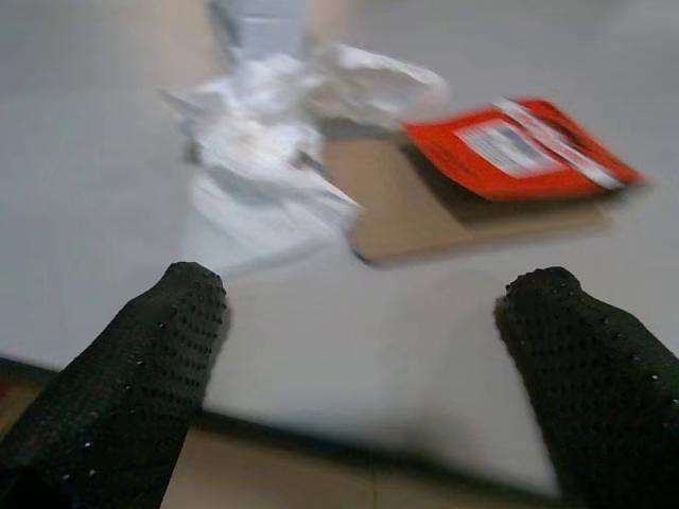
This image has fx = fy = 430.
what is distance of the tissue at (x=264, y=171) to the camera about 4.8 in
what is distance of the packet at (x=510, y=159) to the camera about 5.1 in
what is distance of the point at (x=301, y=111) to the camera about 5.4 in
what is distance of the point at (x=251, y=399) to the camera about 3.5 in
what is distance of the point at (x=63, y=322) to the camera about 4.0 in
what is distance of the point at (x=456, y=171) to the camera about 4.9 in
